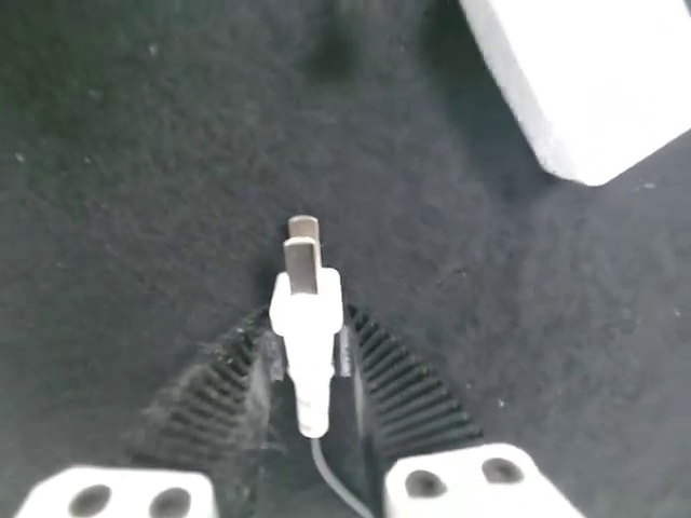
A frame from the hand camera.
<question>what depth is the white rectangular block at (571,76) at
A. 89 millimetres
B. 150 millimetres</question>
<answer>A</answer>
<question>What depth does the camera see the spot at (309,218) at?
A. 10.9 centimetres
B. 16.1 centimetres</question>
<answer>A</answer>
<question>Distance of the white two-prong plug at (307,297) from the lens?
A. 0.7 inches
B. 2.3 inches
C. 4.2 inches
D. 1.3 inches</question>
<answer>C</answer>
